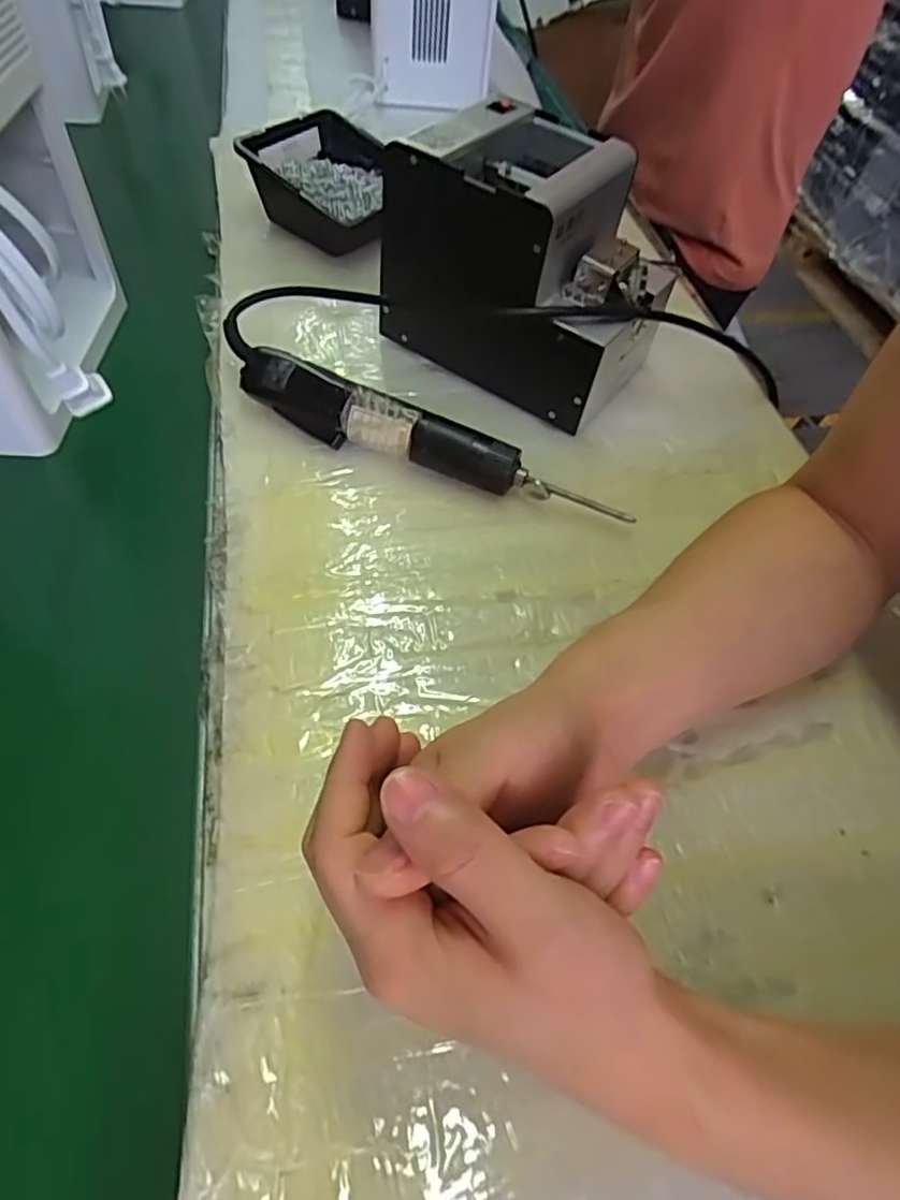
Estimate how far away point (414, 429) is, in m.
0.428
